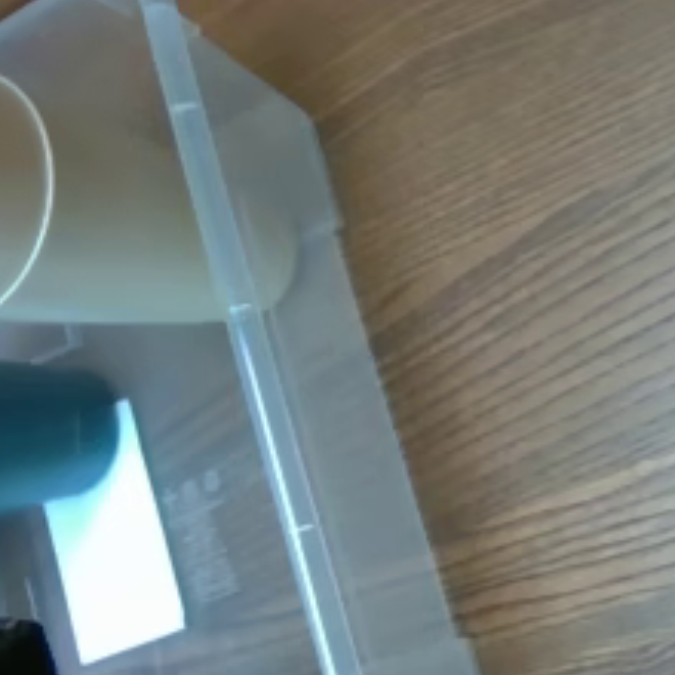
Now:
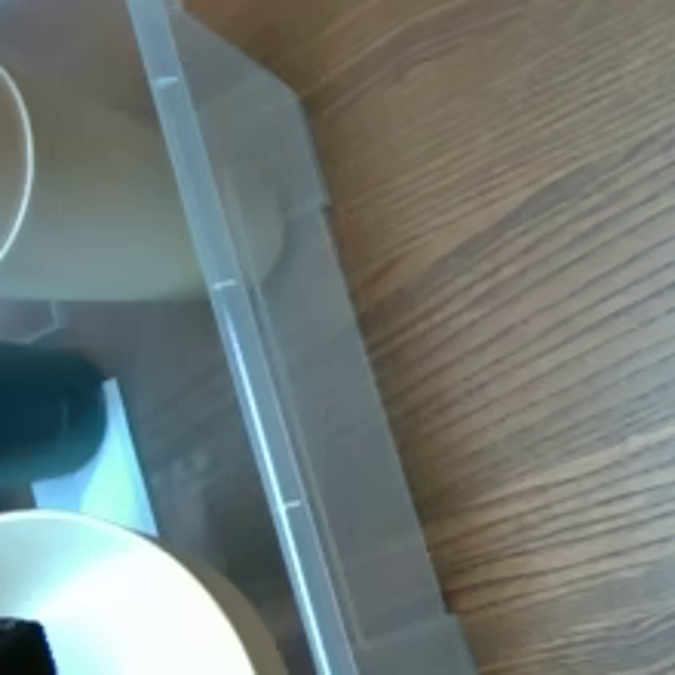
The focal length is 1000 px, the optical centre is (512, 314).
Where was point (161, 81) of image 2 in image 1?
[179, 107]
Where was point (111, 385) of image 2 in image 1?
[124, 405]
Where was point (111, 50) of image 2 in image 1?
[130, 75]
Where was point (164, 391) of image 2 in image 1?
[175, 411]
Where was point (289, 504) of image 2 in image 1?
[302, 526]
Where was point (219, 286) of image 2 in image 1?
[235, 310]
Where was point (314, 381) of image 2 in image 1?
[326, 404]
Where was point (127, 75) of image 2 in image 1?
[145, 99]
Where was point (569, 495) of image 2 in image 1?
[579, 519]
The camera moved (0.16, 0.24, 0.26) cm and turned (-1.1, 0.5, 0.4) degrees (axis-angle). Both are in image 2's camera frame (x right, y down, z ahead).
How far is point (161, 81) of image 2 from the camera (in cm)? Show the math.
Same point in image 1: (179, 107)
Lens distortion: small
Without the rotation = (179, 107) rotated by (1.1, -0.5, -0.4) degrees = (166, 89)
Disparity in y = 89 - 81 = 8 px, too small to triangulate
Estimated depth ≈ 36.0 cm
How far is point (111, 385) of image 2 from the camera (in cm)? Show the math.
Same point in image 1: (124, 405)
Lens distortion: small
Without the rotation = (124, 405) rotated by (1.1, -0.5, -0.4) degrees = (115, 389)
Disparity in x = 115 - 111 = 4 px, too small to triangulate
Estimated depth ≈ 52.0 cm
